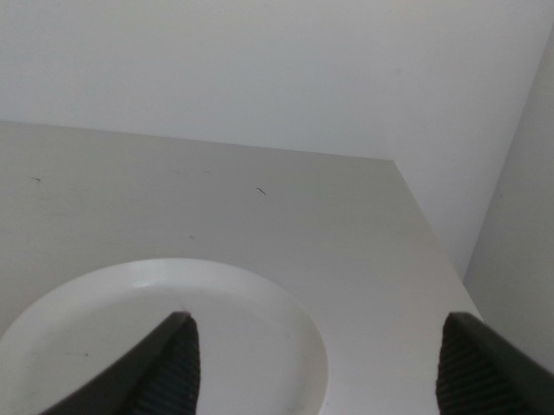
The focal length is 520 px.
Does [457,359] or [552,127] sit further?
[552,127]

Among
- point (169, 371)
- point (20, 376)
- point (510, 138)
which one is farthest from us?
point (510, 138)

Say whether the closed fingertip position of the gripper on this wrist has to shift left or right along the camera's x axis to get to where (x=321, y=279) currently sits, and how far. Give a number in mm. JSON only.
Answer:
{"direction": "right", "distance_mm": 25}

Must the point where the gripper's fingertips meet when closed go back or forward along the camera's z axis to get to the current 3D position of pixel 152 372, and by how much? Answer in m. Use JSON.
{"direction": "back", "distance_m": 0.032}

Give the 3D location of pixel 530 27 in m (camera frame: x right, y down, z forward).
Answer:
(0.287, -0.205, 0.584)

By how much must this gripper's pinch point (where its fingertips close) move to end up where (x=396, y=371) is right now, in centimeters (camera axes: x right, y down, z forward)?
(6.7, 7.6, 22.0)

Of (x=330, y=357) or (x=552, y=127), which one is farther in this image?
(x=552, y=127)

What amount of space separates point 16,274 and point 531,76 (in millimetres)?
576

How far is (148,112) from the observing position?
2.000 feet

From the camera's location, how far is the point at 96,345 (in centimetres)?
32.7

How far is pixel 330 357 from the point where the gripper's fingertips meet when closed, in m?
0.235

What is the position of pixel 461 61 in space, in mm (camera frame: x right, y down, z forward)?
(213, -169, 599)

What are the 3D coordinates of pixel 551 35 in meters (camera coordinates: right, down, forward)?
(0.312, -0.197, 0.587)

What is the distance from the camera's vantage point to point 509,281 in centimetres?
63.4

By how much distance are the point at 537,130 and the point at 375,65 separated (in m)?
0.203

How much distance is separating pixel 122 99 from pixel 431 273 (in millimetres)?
389

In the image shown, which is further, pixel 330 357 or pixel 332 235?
pixel 332 235

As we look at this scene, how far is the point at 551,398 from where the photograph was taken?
0.256 feet

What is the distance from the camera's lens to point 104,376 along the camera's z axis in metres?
0.086

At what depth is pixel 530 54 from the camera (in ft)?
1.967

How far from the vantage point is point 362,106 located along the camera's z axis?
0.619 meters

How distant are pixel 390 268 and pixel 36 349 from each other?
0.274m

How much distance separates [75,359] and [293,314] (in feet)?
0.450

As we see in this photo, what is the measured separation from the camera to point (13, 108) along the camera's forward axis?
1.977 feet

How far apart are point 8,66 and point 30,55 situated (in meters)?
0.028

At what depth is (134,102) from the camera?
602 mm

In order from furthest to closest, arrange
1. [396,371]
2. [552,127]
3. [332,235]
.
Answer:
1. [552,127]
2. [332,235]
3. [396,371]
